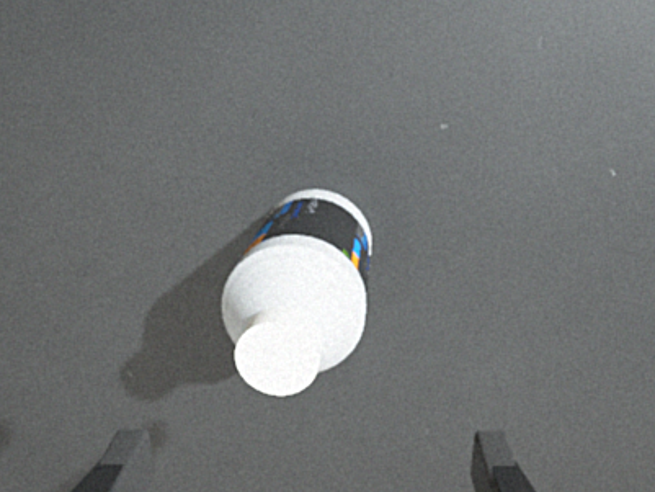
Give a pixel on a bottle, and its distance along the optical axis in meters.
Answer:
(299, 291), 0.232 meters

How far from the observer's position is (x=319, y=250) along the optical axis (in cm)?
24.5

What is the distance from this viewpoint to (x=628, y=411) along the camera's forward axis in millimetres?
352

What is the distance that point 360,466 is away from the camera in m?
0.385

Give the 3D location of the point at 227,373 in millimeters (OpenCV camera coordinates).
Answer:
(-61, 78, 370)

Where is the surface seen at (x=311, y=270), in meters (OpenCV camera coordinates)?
(-0.006, 0.010, 0.239)

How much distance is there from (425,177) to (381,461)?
18.7cm

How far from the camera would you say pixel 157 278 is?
0.353m

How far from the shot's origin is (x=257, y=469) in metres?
0.394

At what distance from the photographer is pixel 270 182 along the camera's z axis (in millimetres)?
327

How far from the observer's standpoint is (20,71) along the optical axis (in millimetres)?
321

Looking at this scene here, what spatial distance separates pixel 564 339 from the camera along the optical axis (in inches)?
13.40
